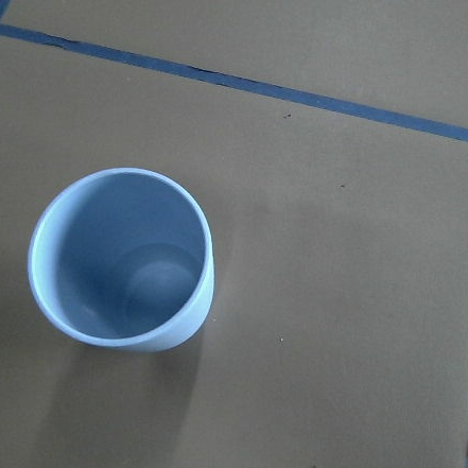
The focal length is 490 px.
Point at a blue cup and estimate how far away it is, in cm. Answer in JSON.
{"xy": [121, 275], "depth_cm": 30.2}
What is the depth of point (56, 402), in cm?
29.3
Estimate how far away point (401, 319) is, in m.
0.302
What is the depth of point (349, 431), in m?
0.283
